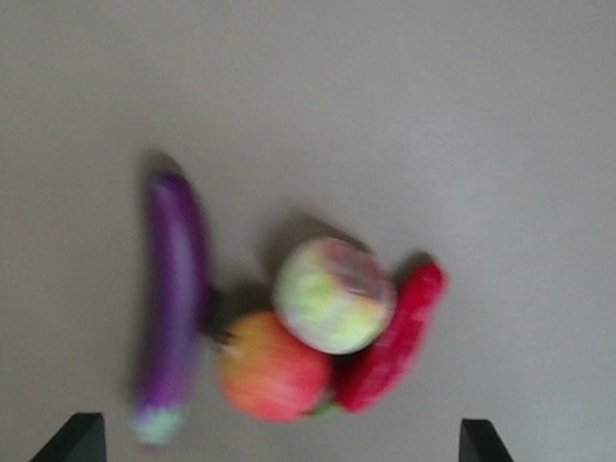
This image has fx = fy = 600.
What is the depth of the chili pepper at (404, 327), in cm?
43.9
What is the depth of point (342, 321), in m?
0.39
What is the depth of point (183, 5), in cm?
35.6
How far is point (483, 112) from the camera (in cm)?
39.9
